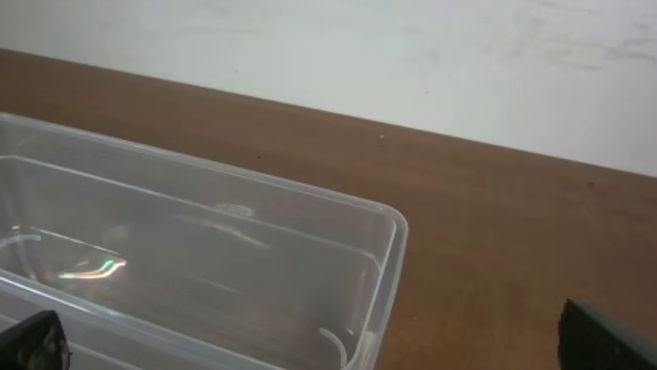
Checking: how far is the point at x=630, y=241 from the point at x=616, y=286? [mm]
approx. 81 mm
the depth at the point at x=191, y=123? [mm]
approx. 595 mm
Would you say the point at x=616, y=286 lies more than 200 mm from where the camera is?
yep
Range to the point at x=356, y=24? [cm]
approx. 59.1 cm
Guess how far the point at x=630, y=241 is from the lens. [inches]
approx. 18.2 in
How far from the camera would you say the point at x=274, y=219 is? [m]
approx. 0.302 m
